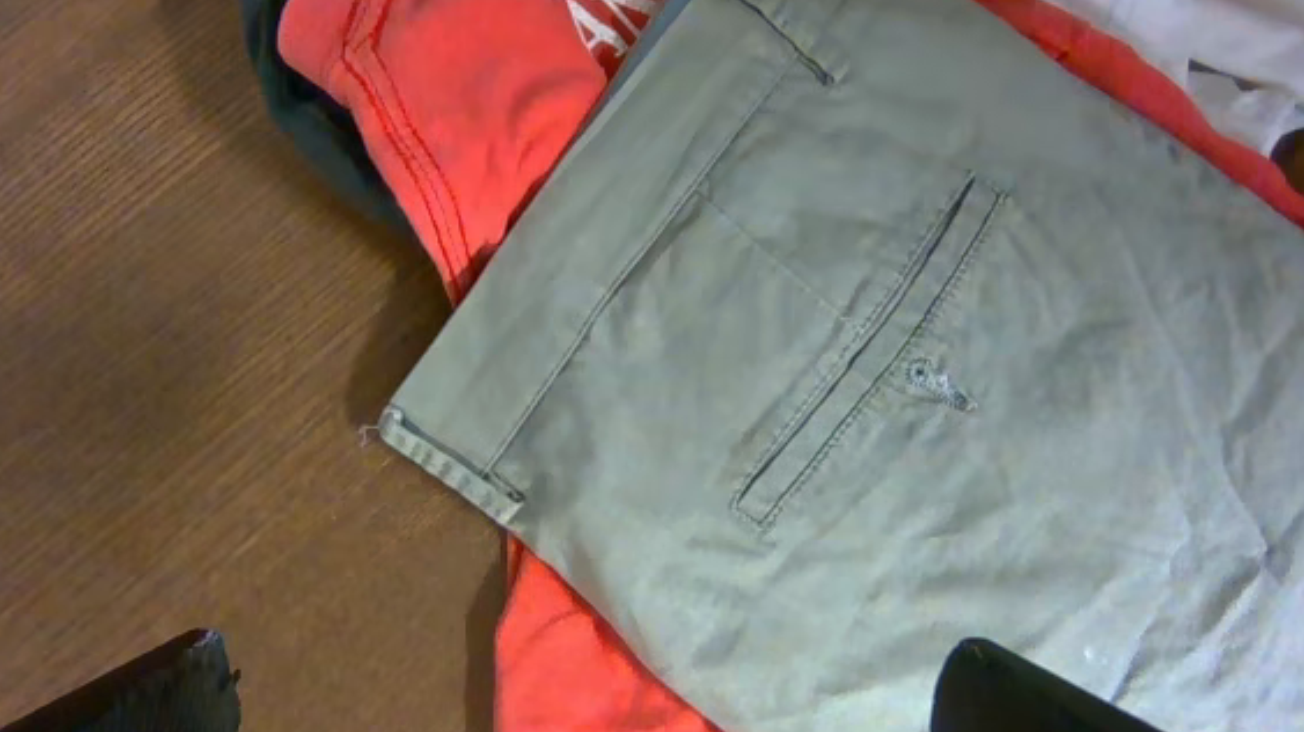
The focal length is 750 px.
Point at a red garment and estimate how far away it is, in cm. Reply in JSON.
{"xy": [469, 110], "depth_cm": 21.3}
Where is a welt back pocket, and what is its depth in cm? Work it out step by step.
Location: (809, 436)
Opposite edges: (749, 521), (993, 191)
Span in the image = sqrt((993 - 749)**2 + (521 - 191)**2) = 410 px
True span ~ 13.5 cm
Depth = focal length * true span / span in the image = 750 * 13.5 / 410 = 24.7 cm
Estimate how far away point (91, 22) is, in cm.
25.5
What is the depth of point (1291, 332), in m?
0.257
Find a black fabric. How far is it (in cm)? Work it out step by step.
Location: (316, 121)
Opposite edges: (284, 131), (336, 105)
Span in the image = sqrt((336 - 284)**2 + (131 - 105)**2) = 58 px
True span ~ 1.7 cm
Depth = focal length * true span / span in the image = 750 * 1.7 / 58 = 22.0 cm
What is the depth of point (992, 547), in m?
0.241
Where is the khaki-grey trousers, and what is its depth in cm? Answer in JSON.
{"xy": [876, 367], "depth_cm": 23.8}
